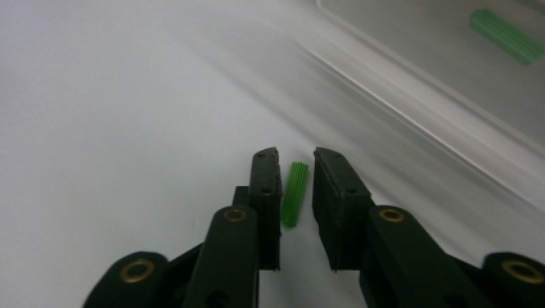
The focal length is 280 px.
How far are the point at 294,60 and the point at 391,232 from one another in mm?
90

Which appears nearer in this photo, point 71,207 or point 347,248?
point 347,248

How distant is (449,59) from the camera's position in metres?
0.12

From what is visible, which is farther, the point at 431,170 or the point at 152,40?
the point at 152,40

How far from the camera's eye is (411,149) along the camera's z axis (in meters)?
0.11

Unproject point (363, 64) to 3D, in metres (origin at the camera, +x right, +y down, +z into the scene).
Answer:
(0.041, -0.040, 0.124)

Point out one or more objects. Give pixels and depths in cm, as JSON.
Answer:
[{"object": "small green plug", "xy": [294, 191], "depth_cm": 10.7}]

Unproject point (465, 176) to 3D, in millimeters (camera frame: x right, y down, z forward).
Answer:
(77, 9, 110)

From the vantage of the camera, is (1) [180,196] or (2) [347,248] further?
(1) [180,196]

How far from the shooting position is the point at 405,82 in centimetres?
12.1

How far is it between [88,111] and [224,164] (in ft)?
0.23

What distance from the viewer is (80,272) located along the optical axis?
110 mm

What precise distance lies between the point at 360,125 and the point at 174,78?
0.282ft

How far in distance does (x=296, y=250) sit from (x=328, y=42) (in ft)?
0.30

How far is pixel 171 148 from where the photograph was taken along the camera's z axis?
0.12 m

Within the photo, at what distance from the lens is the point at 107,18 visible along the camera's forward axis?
5.45 inches

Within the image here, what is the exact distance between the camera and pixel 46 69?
13.3 centimetres

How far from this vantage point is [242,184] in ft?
0.38
